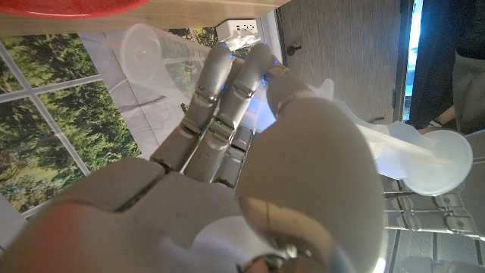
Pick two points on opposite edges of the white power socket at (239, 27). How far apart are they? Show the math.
Real span ≈ 14.3 cm
Edge pixels: (217, 32), (256, 24)
Span in the image = sqrt((256 - 217)^2 + (32 - 24)^2) = 40 px
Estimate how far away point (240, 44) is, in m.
0.571
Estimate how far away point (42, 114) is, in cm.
33.8
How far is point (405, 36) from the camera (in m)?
1.238
